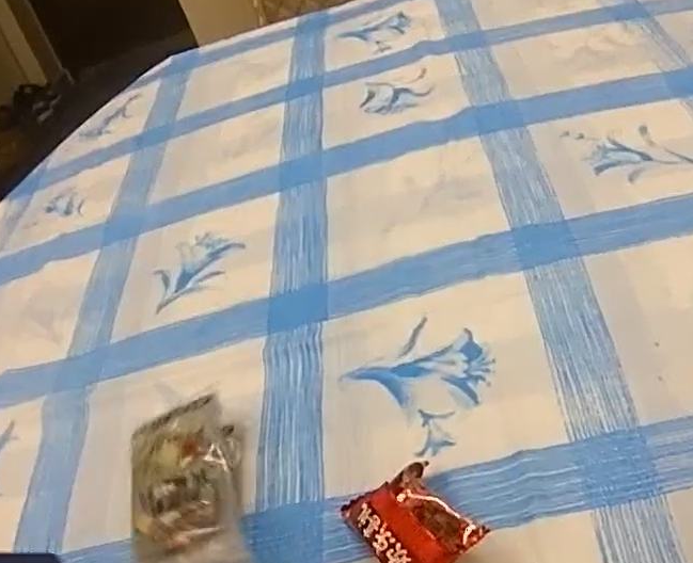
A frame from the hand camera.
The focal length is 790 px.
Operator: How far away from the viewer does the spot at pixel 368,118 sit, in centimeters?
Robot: 47.0
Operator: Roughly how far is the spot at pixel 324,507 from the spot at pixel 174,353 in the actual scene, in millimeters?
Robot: 124
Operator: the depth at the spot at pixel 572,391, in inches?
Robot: 10.7
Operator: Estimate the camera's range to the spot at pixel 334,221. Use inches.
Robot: 15.6
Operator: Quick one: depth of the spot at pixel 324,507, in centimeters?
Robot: 26.8
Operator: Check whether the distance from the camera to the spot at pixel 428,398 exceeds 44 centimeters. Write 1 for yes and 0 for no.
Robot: 0
